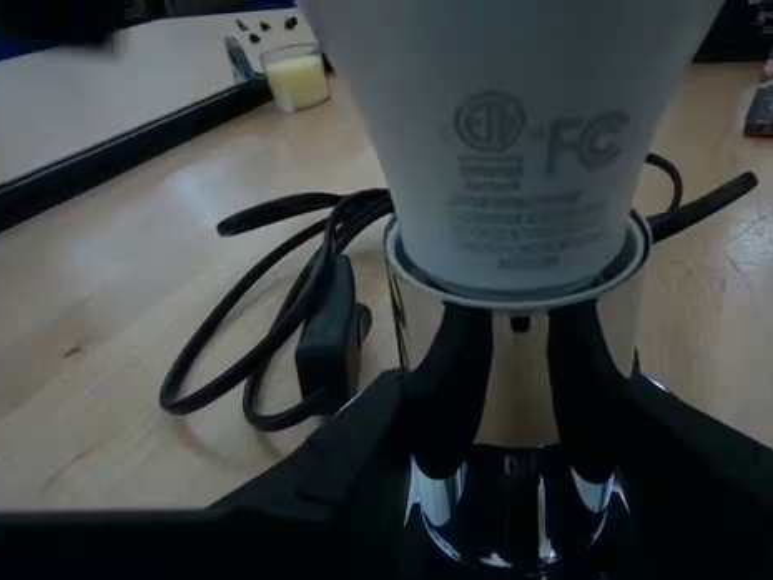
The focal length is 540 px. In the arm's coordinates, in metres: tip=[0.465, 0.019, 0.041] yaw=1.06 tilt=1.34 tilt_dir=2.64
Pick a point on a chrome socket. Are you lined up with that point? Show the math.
Chrome socket: at (511, 391)
Going straight down, the gripper lands at: (514, 513)
Error right in the picture ≈ -0.001 m
Error up in the picture ≈ -0.021 m, ignoring height (the point only appears above the landing spot because of the viewpoint)
Picture right, in the arm's axes = (cos(yaw), sin(yaw)) = (cos(1.06), sin(1.06)) = (0.489, 0.872)
Picture up, in the arm's axes = (-sin(yaw), cos(yaw)) = (-0.872, 0.489)
Move = error right · picture right + error up · picture up = -0.001 · (0.489, 0.872) + (-0.021) · (-0.872, 0.489) = (0.018, -0.011) m
Target = tip + move = (0.465, 0.019) + (0.018, -0.011) = (0.483, 0.008) m
Distance to move = √(0.018² + (-0.011)²) = 0.021 m
Lined up (within 0.02 m)? 0.021 ≥ 0.02, so no
